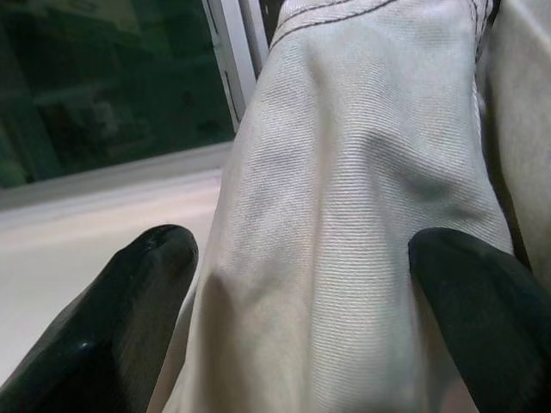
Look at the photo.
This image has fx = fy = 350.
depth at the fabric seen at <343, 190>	3.7 in
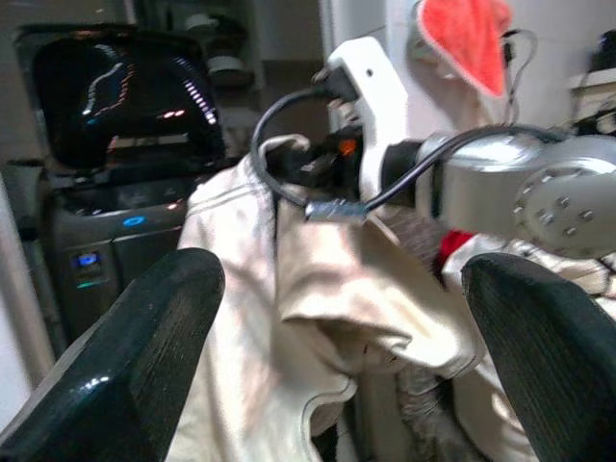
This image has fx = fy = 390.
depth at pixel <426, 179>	9.2 in
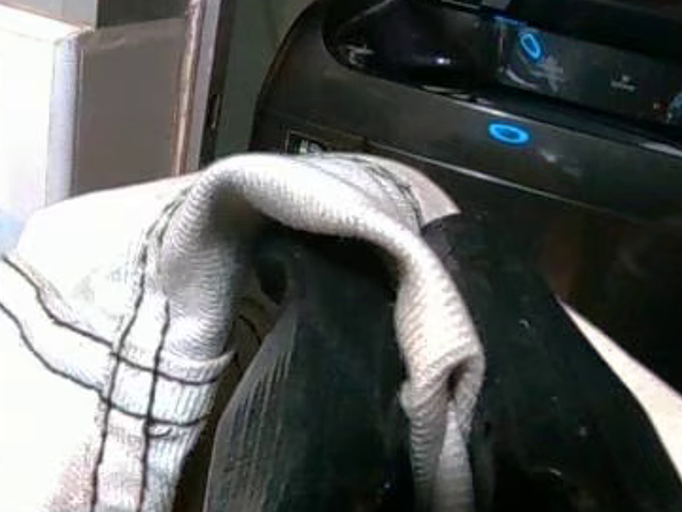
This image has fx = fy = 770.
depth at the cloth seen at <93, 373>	3.8 in
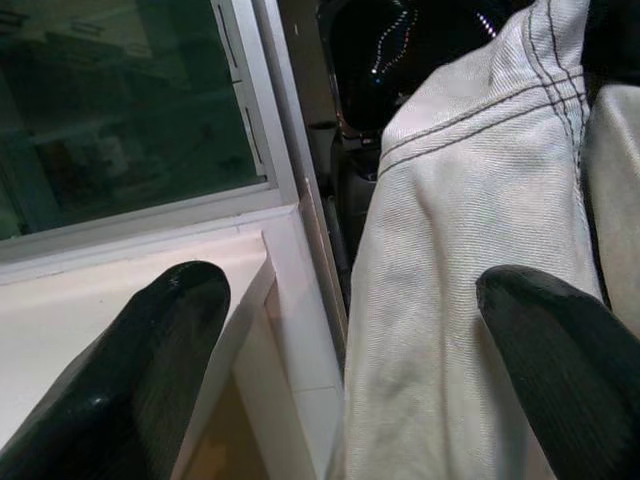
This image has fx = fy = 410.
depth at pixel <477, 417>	4.3 in
